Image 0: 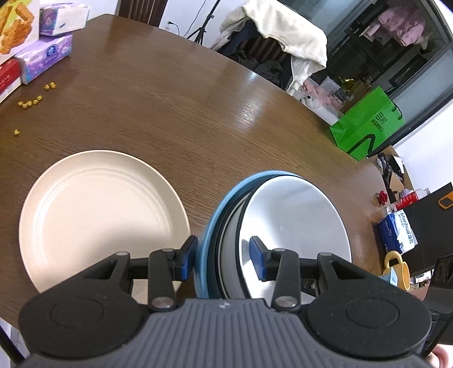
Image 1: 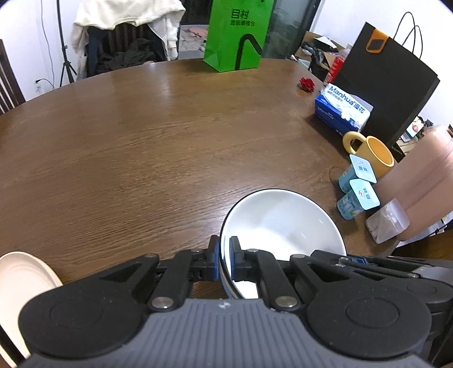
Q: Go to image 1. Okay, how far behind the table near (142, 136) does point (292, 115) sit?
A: 133 mm behind.
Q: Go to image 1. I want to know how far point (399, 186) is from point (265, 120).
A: Just about 347 mm.
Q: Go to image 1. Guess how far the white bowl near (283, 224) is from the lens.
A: That's 191 mm.
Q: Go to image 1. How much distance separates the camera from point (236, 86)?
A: Roughly 559 mm from the viewpoint.
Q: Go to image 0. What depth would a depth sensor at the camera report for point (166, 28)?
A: It's about 1180 mm away.
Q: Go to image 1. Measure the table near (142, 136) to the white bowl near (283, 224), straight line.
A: They're about 332 mm apart.
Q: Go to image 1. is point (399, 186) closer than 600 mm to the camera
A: yes
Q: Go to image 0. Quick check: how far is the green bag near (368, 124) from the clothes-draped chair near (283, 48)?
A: My estimate is 845 mm.
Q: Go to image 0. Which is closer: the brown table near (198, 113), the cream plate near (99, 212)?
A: Closer: the cream plate
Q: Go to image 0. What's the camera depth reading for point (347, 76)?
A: Approximately 3115 mm.
